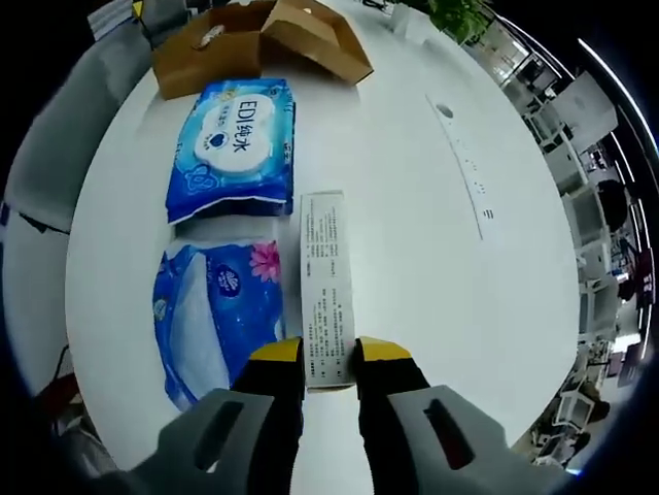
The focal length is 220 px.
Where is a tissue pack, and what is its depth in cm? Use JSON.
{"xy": [214, 319], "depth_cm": 11.0}
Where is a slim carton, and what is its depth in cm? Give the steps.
Position in the image: (326, 284)
Opposite edges: (301, 293), (351, 290)
Span in pixels = sqrt((351 - 301)**2 + (293 - 290)**2) = 50 px
Physical span ~ 2.7 cm
Depth = focal length * physical span / span in pixels = 220 * 2.7 / 50 = 11.9 cm
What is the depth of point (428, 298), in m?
0.204
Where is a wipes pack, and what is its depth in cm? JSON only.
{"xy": [235, 144], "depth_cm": 16.1}
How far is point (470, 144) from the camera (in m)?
0.299
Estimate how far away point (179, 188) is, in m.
0.142
